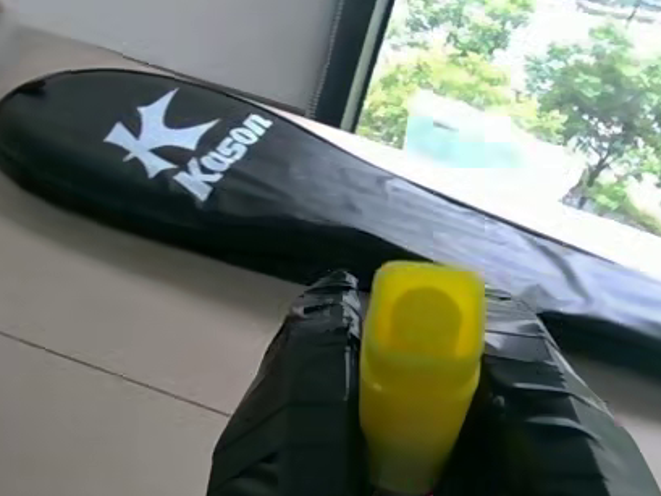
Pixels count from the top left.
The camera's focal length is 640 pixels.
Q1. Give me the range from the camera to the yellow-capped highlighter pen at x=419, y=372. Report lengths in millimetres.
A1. About 61 mm.

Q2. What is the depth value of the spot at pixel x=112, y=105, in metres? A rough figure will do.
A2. Approximately 0.47 m.

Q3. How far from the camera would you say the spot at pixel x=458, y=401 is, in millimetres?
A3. It's about 63 mm away.

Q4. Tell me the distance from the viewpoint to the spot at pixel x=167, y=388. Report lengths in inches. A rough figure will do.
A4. 12 in from the camera.

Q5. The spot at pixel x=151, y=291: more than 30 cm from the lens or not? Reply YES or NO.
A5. YES

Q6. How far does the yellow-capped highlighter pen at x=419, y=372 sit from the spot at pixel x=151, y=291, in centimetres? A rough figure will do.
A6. Around 32 cm, point to point.

